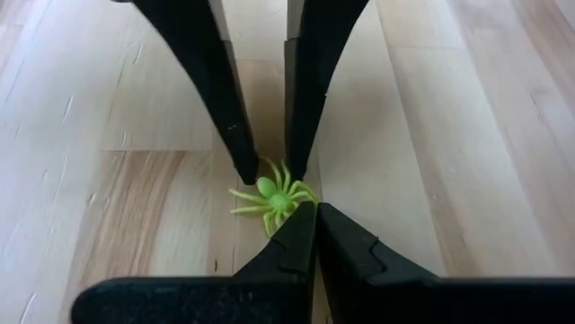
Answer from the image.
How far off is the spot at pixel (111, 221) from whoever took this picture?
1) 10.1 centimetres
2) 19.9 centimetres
1
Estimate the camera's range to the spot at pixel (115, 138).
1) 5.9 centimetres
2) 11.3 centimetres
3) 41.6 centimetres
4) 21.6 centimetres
2
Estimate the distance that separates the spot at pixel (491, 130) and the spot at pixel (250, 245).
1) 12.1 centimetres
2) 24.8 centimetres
1
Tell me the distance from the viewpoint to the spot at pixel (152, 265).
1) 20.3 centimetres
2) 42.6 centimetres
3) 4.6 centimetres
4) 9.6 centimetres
4
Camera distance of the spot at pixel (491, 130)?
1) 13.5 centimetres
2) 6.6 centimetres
1
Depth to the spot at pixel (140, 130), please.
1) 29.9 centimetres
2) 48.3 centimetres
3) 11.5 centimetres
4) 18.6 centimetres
3
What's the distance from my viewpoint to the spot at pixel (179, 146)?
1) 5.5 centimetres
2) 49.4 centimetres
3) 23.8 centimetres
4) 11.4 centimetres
4
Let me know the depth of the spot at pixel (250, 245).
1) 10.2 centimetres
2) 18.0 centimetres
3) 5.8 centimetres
1
